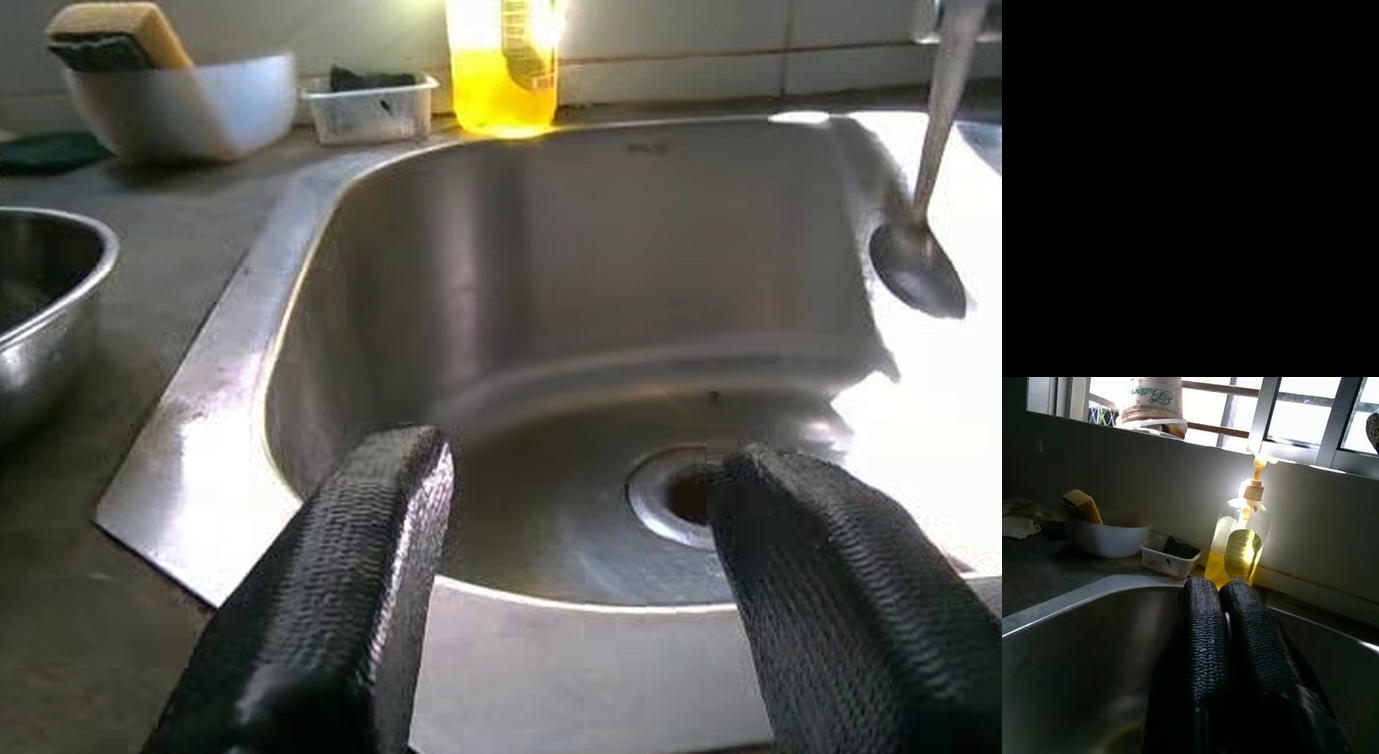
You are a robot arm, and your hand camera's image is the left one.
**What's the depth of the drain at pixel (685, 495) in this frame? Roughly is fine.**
Approximately 49 cm

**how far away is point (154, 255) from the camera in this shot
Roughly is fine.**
Approximately 32 cm

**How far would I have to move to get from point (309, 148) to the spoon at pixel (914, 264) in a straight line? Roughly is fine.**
Approximately 40 cm

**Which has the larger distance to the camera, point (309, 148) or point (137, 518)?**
Point (309, 148)

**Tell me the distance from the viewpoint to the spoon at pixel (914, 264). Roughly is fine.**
Approximately 50 cm

